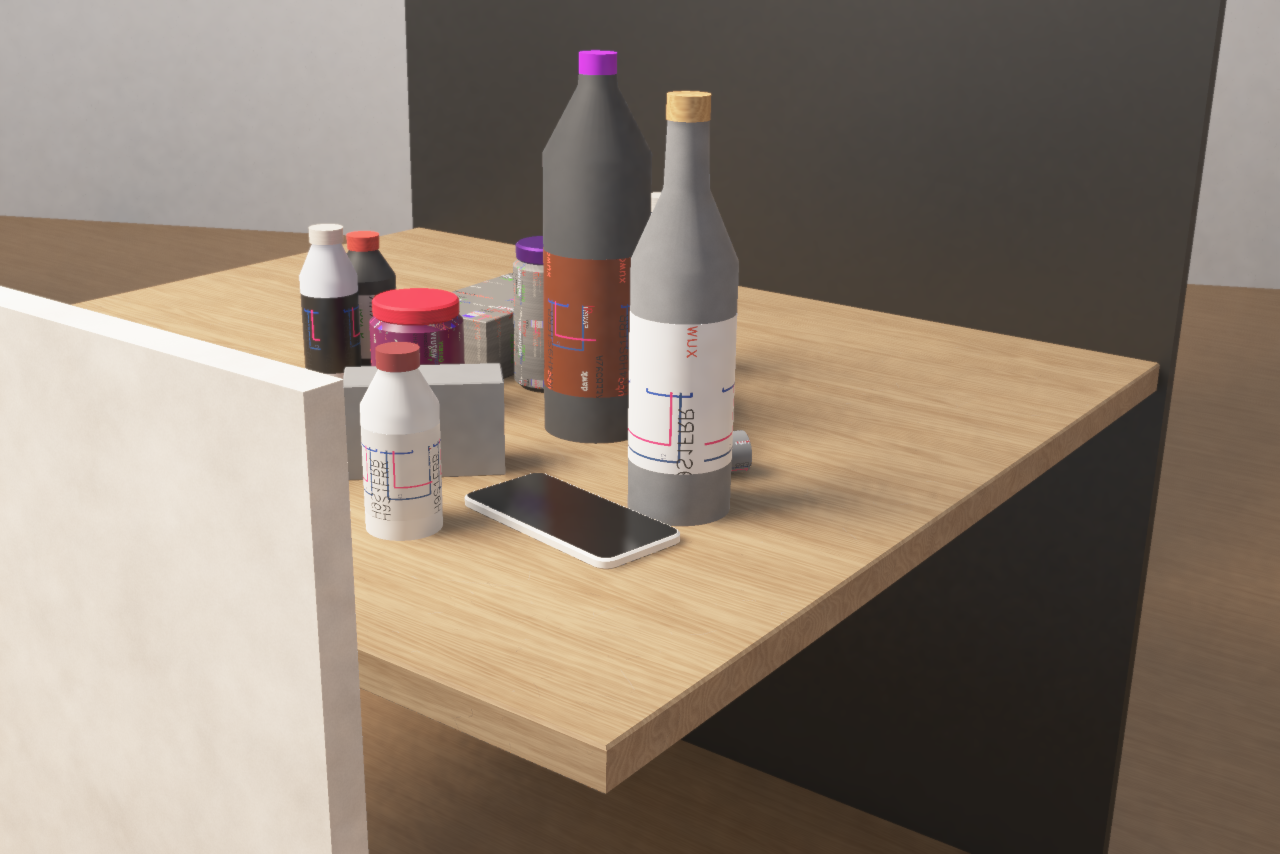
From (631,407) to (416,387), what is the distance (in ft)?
0.510

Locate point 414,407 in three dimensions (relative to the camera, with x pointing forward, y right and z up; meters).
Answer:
(1.016, -0.153, 0.013)

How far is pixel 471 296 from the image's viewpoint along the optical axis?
4.740ft

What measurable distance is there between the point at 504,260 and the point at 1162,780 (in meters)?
1.072

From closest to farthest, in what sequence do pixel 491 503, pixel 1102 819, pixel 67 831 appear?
pixel 67 831
pixel 491 503
pixel 1102 819

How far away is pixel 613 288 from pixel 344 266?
284mm

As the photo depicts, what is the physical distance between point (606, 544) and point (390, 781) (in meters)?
0.992

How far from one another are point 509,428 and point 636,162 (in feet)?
0.833

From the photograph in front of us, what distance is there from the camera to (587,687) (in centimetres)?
85.1

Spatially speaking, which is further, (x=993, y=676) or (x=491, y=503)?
(x=993, y=676)

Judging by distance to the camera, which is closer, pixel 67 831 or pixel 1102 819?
pixel 67 831

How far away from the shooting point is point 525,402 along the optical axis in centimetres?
133.5

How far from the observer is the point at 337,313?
1340mm

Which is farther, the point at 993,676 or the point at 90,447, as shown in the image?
the point at 993,676

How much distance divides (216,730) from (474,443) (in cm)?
52.5

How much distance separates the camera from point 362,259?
1384mm

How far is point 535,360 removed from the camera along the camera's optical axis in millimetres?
1346

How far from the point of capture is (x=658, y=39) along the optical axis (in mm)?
1731

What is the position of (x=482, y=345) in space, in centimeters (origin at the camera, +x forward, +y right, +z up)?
(136.7, -14.4, 7.5)

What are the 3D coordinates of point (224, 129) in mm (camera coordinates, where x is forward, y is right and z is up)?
(4930, -1371, 981)

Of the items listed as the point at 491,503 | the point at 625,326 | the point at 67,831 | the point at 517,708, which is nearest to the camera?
the point at 67,831

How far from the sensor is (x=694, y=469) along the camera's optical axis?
106.0cm

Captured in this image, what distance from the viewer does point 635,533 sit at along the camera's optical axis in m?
1.040
